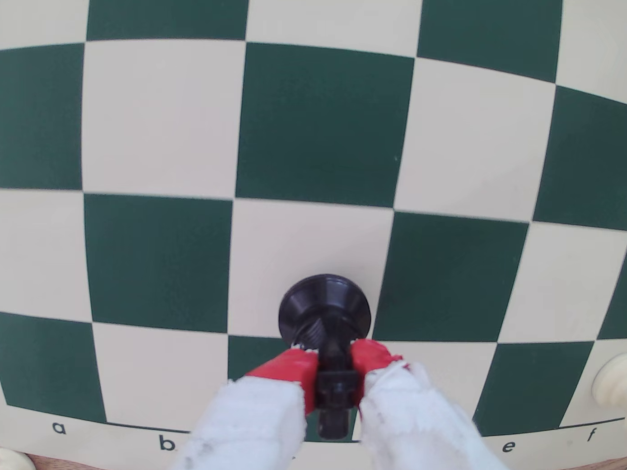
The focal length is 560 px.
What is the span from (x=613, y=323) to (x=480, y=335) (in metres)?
0.048

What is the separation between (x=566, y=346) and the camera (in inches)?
5.85

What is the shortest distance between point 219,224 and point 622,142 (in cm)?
10.7

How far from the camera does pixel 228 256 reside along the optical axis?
130mm

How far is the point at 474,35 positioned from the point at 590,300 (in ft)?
0.273

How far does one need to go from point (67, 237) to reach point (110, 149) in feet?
0.084

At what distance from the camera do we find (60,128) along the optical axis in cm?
11.5

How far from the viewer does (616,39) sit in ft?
0.375

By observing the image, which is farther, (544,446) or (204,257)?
(544,446)

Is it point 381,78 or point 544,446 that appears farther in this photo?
point 544,446

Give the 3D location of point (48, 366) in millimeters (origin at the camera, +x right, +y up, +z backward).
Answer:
(-75, -37, -139)

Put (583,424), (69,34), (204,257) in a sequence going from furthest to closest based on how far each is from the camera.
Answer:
1. (583,424)
2. (204,257)
3. (69,34)

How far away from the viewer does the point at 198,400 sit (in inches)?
5.72

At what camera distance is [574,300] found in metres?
0.142

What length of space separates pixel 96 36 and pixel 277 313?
0.080m

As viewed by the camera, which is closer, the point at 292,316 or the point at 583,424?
the point at 292,316

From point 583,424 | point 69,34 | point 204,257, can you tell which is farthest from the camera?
point 583,424

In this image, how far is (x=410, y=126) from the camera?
121mm

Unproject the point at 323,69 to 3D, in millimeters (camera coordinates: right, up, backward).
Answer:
(2, 36, -115)

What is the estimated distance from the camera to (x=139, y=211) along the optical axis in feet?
0.408

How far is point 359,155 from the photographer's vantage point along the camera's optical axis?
12.3 cm

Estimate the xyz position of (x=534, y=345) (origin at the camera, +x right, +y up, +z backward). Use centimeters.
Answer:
(6.4, -3.1, -14.7)

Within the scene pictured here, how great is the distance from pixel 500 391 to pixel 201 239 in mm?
97
